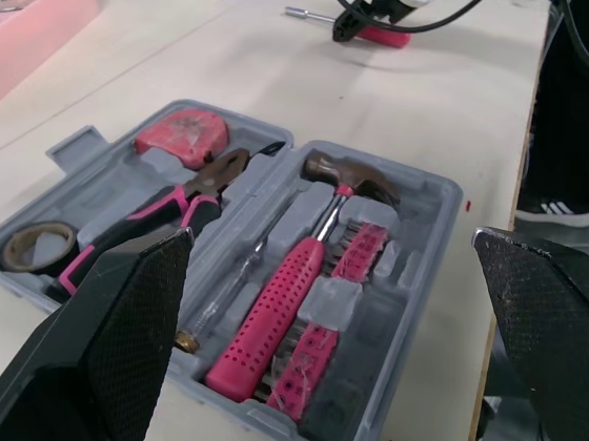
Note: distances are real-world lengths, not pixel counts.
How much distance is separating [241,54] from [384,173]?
0.244m

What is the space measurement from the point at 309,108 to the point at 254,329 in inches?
9.08

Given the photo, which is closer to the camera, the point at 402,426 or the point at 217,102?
the point at 402,426

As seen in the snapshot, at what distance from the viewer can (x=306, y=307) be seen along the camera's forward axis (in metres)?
0.221

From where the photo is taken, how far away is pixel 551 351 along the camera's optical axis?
72 millimetres

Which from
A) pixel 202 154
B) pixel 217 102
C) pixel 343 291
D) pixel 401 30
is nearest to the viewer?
pixel 343 291

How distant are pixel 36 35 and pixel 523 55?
0.530 meters

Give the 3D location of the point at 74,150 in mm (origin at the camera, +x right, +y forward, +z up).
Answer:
(-157, 292, 50)

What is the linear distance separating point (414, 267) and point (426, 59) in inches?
11.75

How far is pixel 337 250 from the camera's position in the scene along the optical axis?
25.1cm

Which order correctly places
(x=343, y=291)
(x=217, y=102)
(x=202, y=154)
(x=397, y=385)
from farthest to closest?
(x=217, y=102) → (x=202, y=154) → (x=343, y=291) → (x=397, y=385)

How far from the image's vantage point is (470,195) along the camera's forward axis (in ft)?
1.001

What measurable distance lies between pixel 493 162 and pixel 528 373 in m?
0.289

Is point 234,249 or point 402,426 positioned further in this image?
point 234,249

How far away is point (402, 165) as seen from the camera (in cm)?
29.5

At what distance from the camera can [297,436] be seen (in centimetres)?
17.3

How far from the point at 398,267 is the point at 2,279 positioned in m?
0.222

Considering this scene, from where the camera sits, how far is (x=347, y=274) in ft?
0.766

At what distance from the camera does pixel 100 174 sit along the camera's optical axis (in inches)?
11.55

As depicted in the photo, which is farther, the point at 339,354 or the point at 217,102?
the point at 217,102

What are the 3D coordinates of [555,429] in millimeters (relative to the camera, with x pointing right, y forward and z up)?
(45, 72, -37)

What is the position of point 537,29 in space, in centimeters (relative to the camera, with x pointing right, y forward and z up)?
(31.0, 51.1, 24.3)

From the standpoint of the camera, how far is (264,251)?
254 millimetres
